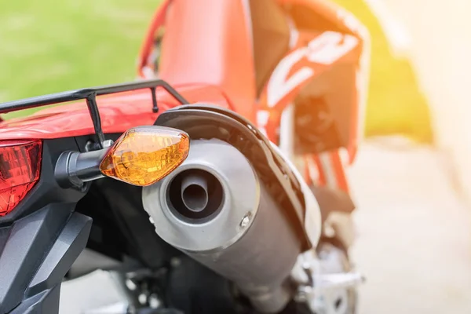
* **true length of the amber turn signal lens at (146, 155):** 90 millimeters
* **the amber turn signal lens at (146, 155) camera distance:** 736 millimeters
